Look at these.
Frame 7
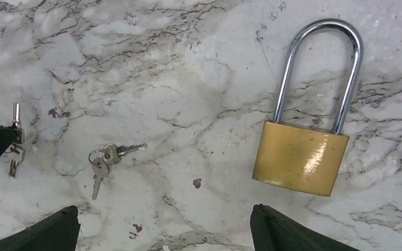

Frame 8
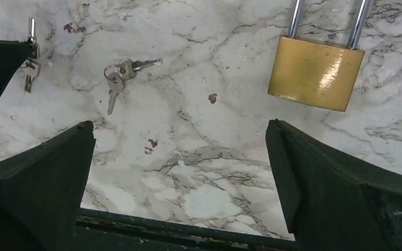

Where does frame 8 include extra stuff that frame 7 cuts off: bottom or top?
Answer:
bottom
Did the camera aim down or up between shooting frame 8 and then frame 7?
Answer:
up
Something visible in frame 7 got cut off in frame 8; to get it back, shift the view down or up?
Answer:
up
